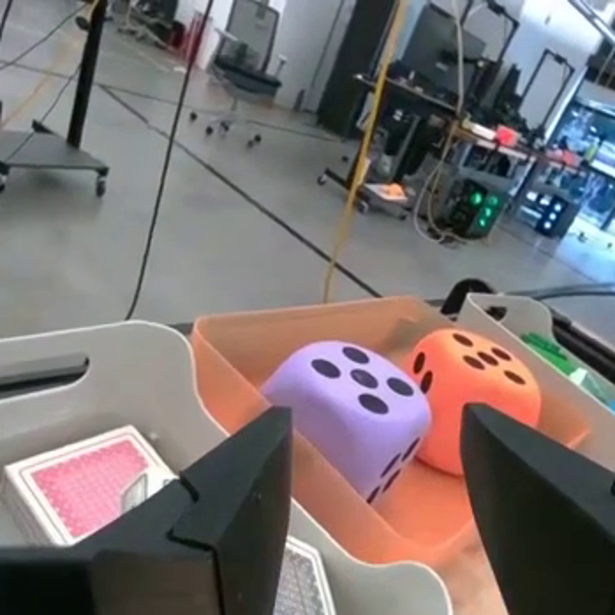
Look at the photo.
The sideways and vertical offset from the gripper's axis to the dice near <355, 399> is 0.6 cm to the right and 8.2 cm down.
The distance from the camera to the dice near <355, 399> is 29.5 cm.
